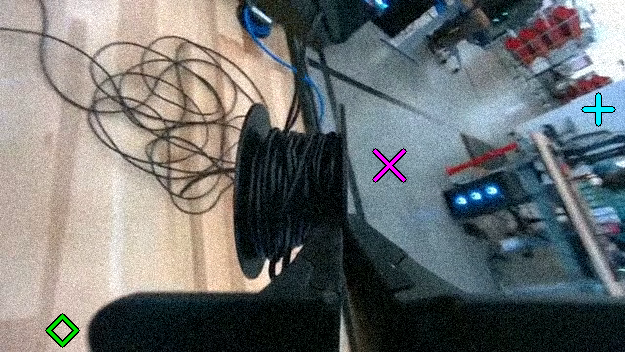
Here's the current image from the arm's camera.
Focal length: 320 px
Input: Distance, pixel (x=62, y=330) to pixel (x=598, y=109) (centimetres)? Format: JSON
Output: {"estimate_cm": 528}
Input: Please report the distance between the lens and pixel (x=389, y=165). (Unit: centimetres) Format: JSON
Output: {"estimate_cm": 221}
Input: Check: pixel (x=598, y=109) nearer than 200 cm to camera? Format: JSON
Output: {"estimate": false}
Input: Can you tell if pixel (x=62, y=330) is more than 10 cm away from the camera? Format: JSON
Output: {"estimate": true}
